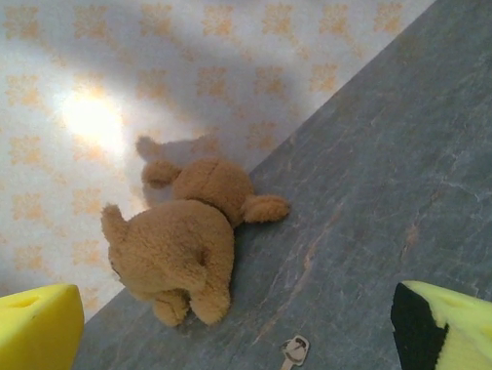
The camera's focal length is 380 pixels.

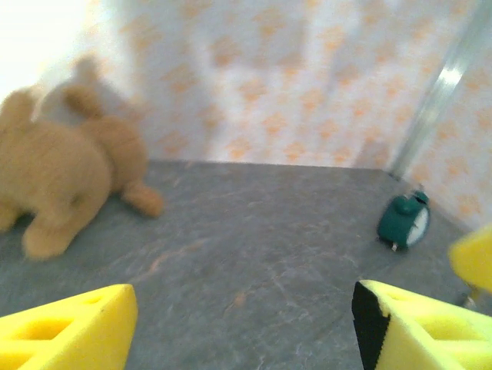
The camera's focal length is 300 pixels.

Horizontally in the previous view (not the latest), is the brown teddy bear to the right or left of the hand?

Left.

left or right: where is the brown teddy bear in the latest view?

Left.

